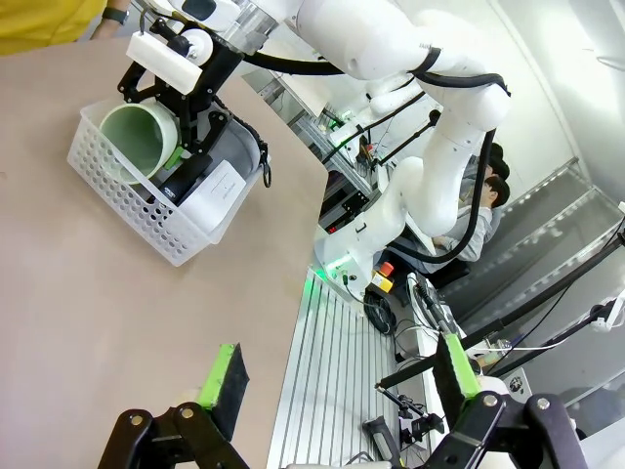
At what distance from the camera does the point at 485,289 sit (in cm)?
272.4

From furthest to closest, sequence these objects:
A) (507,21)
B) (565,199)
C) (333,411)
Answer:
(565,199) → (507,21) → (333,411)

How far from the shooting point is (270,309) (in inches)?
19.83

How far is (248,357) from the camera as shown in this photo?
41.7 centimetres

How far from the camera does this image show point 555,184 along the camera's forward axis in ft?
8.566

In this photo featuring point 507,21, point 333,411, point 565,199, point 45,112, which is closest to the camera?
point 45,112

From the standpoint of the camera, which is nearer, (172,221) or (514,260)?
(172,221)

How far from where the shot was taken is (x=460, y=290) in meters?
2.893

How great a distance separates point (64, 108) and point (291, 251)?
452 millimetres

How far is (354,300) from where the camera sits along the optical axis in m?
1.041

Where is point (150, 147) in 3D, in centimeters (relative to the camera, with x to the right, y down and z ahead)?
(-19.8, -12.4, 36.9)

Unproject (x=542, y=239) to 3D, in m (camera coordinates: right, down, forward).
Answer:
(1.842, -0.107, 2.520)

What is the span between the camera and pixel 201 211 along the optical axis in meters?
0.372

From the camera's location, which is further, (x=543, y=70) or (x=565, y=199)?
(x=565, y=199)

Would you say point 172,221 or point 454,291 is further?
point 454,291

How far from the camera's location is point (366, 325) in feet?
3.449

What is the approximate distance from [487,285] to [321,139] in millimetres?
1983

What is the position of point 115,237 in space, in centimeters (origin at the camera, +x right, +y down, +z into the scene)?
(-22.8, -1.7, 35.0)

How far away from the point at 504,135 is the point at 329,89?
1.497 metres

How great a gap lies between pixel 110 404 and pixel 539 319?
2.826m

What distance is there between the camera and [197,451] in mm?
77

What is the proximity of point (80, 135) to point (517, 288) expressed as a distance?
9.575 feet

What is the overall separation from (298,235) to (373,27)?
469mm
